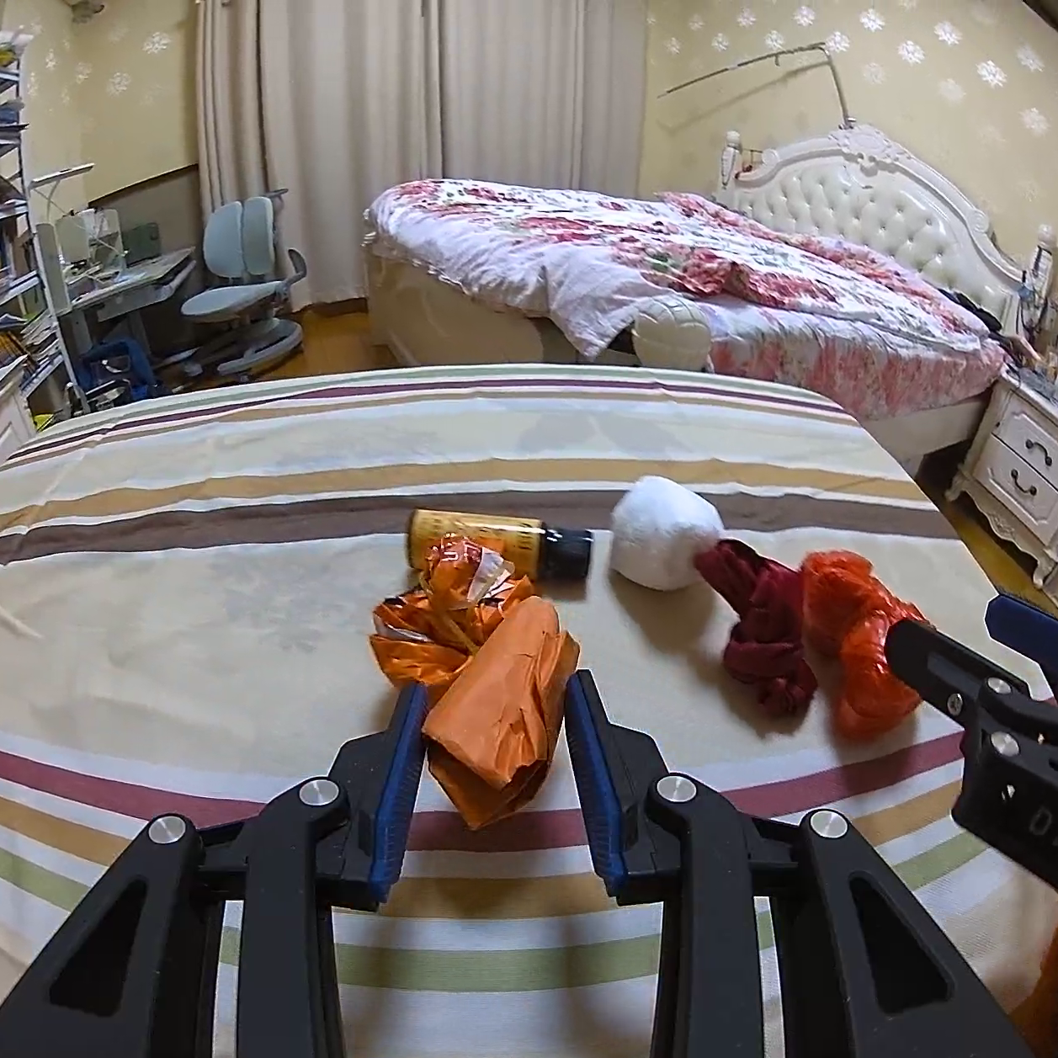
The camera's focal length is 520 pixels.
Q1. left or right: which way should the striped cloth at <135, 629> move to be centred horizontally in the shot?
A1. right

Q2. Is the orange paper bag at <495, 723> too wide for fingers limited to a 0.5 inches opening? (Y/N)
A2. Y.

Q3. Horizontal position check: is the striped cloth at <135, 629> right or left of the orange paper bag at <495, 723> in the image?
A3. left

